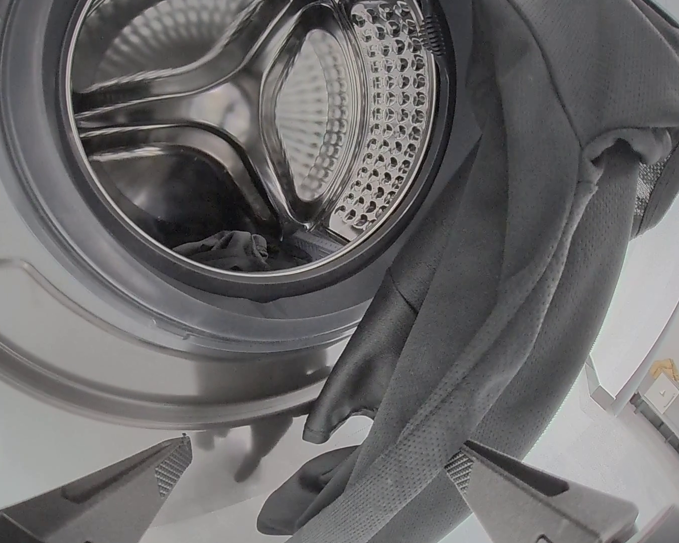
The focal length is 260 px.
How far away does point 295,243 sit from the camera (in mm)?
447

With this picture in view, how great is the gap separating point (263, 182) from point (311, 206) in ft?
0.376

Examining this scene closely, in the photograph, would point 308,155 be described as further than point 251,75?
Yes

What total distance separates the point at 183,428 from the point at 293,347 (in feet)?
0.325

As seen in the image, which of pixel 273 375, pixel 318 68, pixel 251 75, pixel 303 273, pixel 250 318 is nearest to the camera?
pixel 250 318

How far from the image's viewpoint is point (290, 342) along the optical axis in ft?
0.559

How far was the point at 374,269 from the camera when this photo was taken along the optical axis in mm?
246

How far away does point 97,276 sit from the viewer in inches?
3.15

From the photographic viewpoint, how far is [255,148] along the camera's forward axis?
0.355 meters

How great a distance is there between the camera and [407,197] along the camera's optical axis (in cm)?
27.4

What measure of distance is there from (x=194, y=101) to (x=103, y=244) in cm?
29.7

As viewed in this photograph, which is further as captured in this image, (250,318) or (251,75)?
(251,75)

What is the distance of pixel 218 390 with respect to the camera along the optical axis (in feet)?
0.532

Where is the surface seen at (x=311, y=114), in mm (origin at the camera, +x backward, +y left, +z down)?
(-406, 40, -263)

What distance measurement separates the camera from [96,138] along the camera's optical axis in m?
0.228

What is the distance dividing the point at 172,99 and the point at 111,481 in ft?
1.246

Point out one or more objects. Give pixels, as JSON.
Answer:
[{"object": "cloth", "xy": [509, 256]}]

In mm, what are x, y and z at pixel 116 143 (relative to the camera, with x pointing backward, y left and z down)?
(-249, 276, -177)
